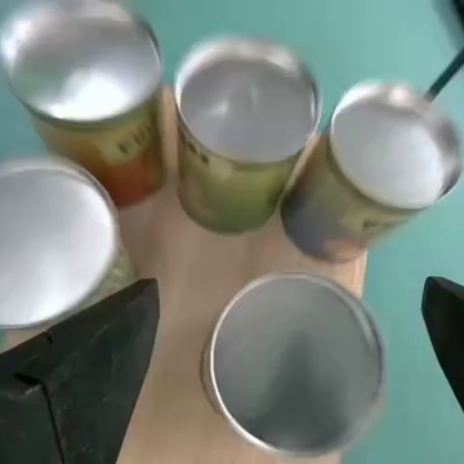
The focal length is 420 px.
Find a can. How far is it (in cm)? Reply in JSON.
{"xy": [248, 101], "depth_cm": 18.4}
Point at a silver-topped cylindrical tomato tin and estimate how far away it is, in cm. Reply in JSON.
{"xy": [76, 44], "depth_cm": 17.7}
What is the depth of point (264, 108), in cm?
18.4
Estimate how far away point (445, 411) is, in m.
0.29
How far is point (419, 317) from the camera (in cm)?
31.3
